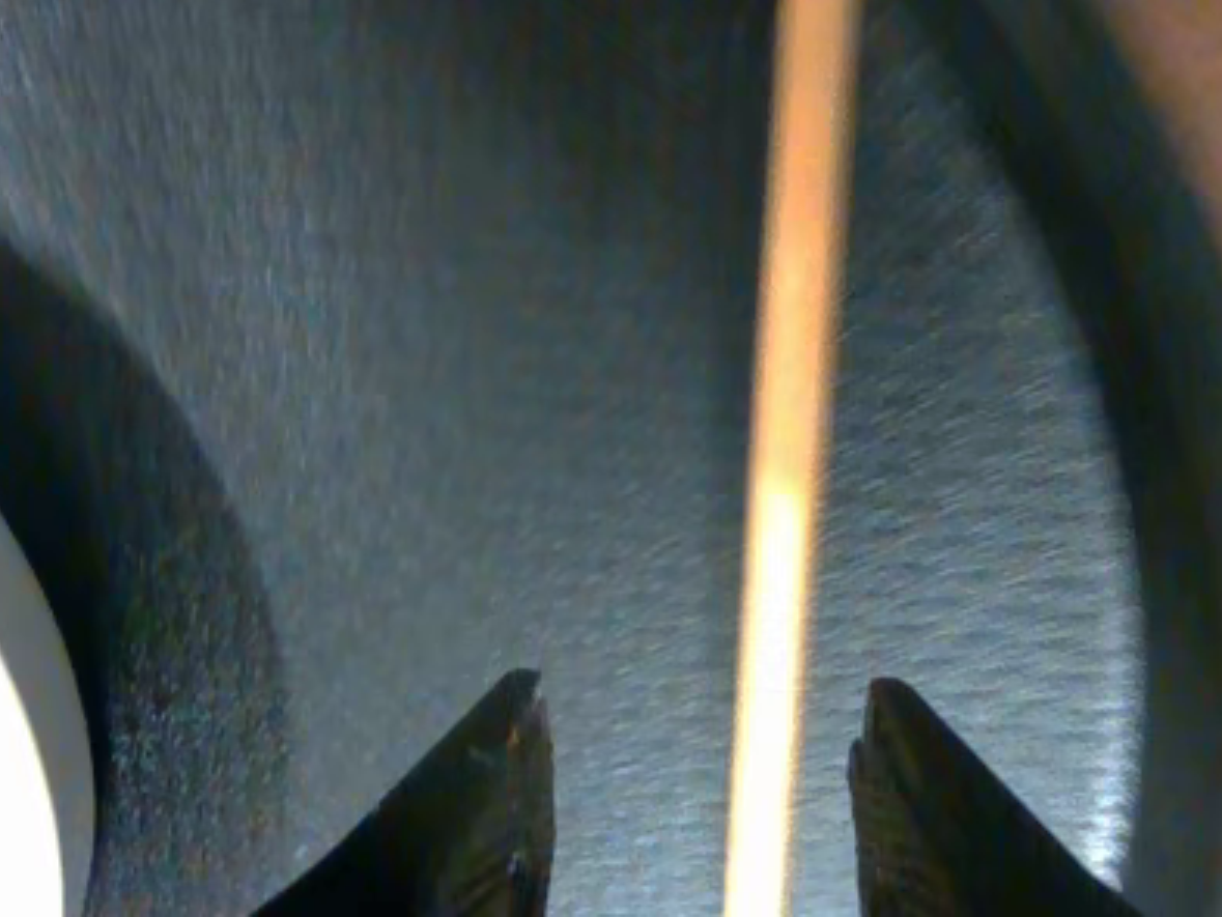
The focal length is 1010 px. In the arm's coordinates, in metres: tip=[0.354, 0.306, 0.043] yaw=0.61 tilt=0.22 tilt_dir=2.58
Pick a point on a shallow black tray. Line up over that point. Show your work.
Shallow black tray: at (240, 107)
Where the gripper would land: (727, 533)
Gap right in the image ≈ -0.064 m
Gap up in the image ≈ 0.057 m
Image right, in the arm's axes = (cos(yaw), sin(yaw)) = (cos(0.61), sin(0.61)) = (0.820, 0.573)
Image up, in the arm's axes = (-sin(yaw), cos(yaw)) = (-0.573, 0.820)
Move = gap right · image right + gap up · image up = -0.064 · (0.820, 0.573) + 0.057 · (-0.573, 0.820) = (-0.085, 0.010) m
New position = tip + move = (0.354, 0.306) + (-0.085, 0.010) = (0.269, 0.316) m
Length of the move = √((-0.085)² + 0.010²) = 0.086 m
Lined up before moving (within 0.02 m)? 0.086 ≥ 0.02, so no
